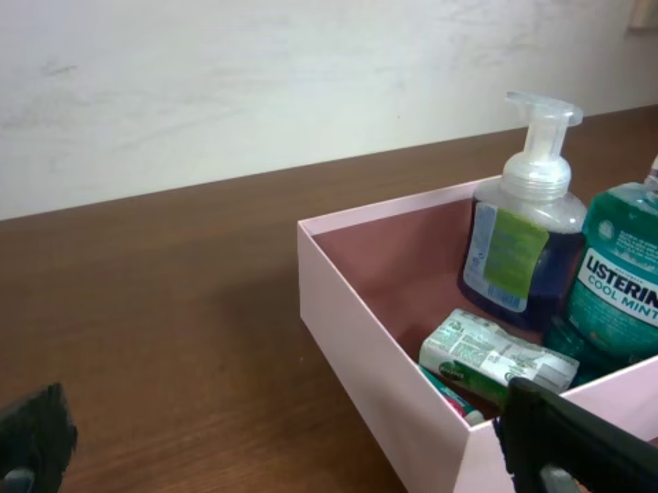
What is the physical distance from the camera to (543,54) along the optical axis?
29.18 inches

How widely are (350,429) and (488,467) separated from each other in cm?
10.5

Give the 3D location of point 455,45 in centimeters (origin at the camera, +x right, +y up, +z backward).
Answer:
(18.5, 29.6, -67.1)

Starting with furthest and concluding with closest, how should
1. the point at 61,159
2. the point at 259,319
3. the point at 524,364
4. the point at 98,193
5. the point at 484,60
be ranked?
the point at 484,60 > the point at 98,193 > the point at 61,159 > the point at 259,319 > the point at 524,364

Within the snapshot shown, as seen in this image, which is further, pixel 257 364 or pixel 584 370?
pixel 257 364

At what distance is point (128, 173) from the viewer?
1.869ft

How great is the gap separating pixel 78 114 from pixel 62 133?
0.032 meters

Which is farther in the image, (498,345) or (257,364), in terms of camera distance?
(257,364)

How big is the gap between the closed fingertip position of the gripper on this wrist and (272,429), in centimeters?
21.3

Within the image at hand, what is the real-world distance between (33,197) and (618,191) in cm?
60.8

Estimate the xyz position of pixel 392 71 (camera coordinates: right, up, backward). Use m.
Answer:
(0.090, 0.252, -0.652)

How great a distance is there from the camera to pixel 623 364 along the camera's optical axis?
0.931 feet

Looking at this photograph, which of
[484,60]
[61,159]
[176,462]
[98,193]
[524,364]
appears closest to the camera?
[176,462]

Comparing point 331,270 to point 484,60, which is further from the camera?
point 484,60

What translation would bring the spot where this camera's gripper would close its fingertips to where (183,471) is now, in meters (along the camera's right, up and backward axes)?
(-0.079, -0.103, -0.166)

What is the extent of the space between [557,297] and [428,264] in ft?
0.343

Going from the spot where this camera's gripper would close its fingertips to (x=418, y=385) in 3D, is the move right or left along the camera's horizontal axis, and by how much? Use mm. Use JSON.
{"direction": "right", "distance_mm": 51}

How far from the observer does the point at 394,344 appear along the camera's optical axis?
0.224m

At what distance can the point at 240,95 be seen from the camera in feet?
1.904

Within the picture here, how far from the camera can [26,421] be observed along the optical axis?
0.075 m

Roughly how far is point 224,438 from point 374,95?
0.529 metres

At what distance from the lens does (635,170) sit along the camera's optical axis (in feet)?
2.095

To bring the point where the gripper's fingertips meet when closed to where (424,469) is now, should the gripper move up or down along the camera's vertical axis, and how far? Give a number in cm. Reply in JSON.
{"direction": "down", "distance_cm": 7.8}

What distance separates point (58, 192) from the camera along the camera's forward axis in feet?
1.788

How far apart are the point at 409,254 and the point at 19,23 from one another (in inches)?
18.67

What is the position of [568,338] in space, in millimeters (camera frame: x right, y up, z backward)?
(159, -62, -311)

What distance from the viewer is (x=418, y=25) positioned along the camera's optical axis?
63.2cm
